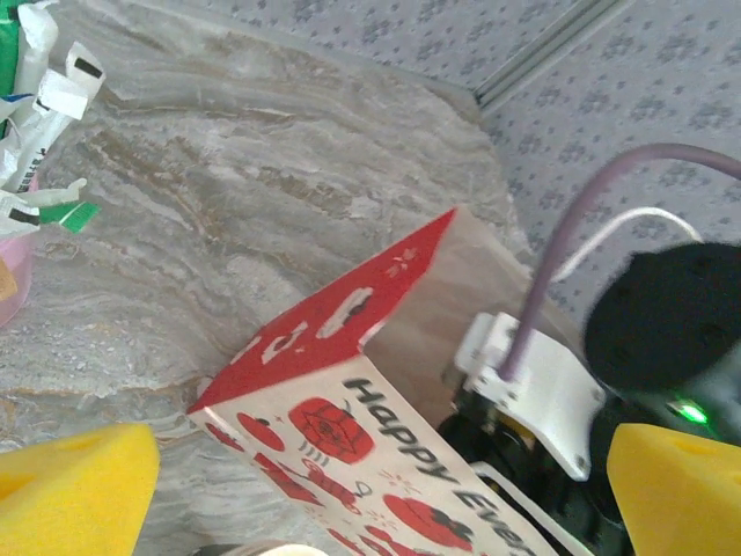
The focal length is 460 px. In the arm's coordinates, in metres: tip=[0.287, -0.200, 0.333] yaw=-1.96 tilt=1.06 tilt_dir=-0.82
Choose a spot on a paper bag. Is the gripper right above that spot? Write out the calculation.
Paper bag: at (332, 400)
Where the gripper would land: (118, 489)
Gap right in the image ≈ 0.052 m
Gap up in the image ≈ 0.035 m
Image right, in the arm's axes = (cos(yaw), sin(yaw)) = (cos(-1.96), sin(-1.96)) = (-0.379, -0.925)
Image up, in the arm's axes = (-sin(yaw), cos(yaw)) = (0.925, -0.379)
Move = gap right · image right + gap up · image up = 0.052 · (-0.379, -0.925) + 0.035 · (0.925, -0.379) = (0.013, -0.061) m
New position = tip + move = (0.287, -0.200) + (0.013, -0.061) = (0.300, -0.261) m
Length of the move = √(0.013² + (-0.061)²) = 0.062 m
Lined up (within 0.02 m)? 0.062 ≥ 0.02, so no
